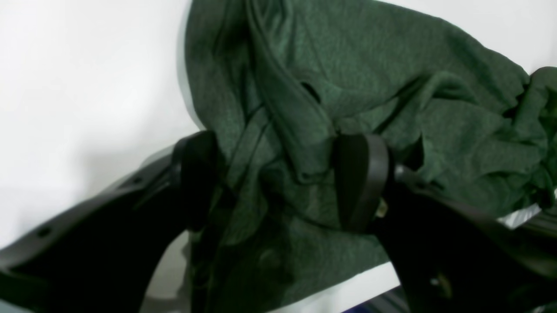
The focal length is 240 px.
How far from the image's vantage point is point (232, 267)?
0.356ft

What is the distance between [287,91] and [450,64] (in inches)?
6.49

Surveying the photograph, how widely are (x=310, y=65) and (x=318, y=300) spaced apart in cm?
15.0

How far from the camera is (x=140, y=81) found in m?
0.104

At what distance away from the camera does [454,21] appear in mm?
182

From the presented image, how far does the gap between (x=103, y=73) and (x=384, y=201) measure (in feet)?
0.399

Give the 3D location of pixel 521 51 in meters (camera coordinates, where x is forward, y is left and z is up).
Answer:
(0.231, -0.238, 0.108)

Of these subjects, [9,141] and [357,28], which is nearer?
[9,141]

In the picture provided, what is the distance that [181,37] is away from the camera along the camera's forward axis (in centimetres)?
10.8

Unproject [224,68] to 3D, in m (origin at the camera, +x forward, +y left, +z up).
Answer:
(0.103, 0.026, 0.040)

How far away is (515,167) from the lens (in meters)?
0.202

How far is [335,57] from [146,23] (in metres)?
0.098

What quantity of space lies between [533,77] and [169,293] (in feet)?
1.233

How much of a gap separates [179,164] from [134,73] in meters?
0.058

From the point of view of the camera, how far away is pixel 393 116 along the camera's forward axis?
14.6cm

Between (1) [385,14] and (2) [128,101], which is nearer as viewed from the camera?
(2) [128,101]

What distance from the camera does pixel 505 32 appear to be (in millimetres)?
214

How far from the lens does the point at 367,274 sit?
17.7 centimetres

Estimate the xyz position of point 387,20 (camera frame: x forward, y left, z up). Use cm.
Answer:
(15.3, -6.8, 9.0)

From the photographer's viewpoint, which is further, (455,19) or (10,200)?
(455,19)

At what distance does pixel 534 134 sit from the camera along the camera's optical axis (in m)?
0.230
